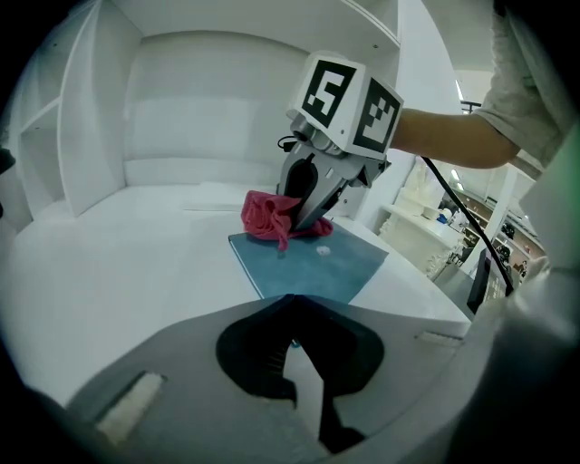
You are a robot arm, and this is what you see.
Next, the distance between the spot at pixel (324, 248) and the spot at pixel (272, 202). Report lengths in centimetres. 10.2 centimetres
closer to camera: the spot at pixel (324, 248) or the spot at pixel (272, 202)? the spot at pixel (272, 202)
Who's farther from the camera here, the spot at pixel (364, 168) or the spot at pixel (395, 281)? the spot at pixel (395, 281)
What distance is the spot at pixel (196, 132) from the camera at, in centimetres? 30.8 centimetres
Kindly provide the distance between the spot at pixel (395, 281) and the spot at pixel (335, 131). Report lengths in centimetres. 21.0 centimetres
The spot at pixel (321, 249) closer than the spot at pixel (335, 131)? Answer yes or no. no
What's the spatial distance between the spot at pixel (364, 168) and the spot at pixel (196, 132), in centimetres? 46.5 centimetres
